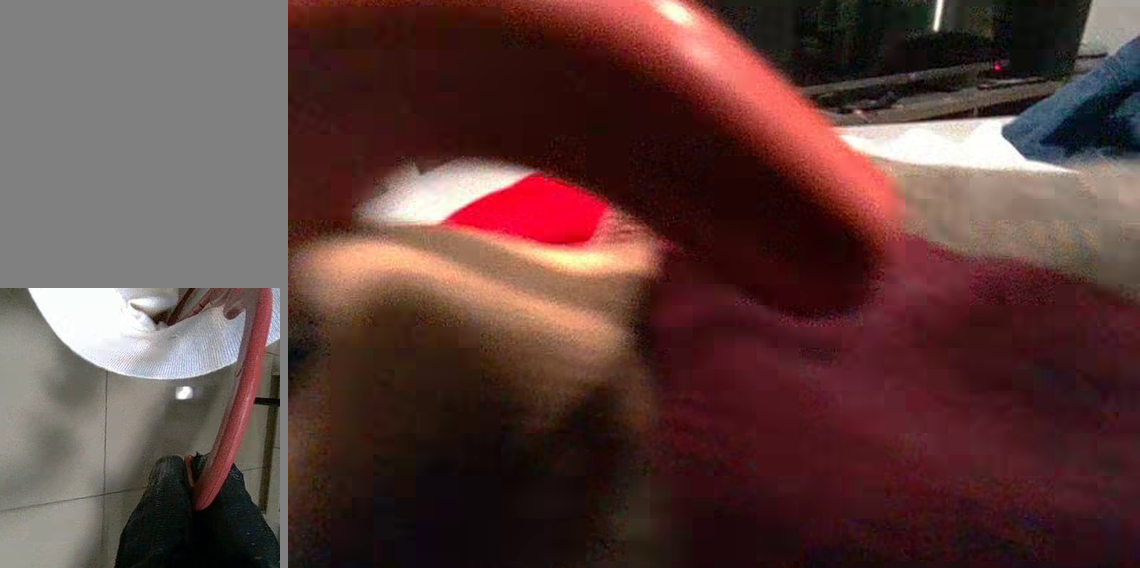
Q1. does the point at (241, 516) sit closer to the lens than the point at (106, 438) does
True or false?
A1. True

Q2. Does the camera see the point at (5, 378) from a shorter distance than the point at (229, 496)? True or false?
A2. False

Q3. Distance of the point at (209, 352) from the lens, in cm?
A3. 17.4

Q4. Which one's further back, the point at (70, 444) or the point at (172, 515)?
A4. point at (70, 444)

Q5. Distance of the point at (5, 378) relative to the point at (172, 515), in cm?
A5. 70.3

Q6. The point at (241, 516) from the point at (209, 352), distance, in cm?
A6. 13.3

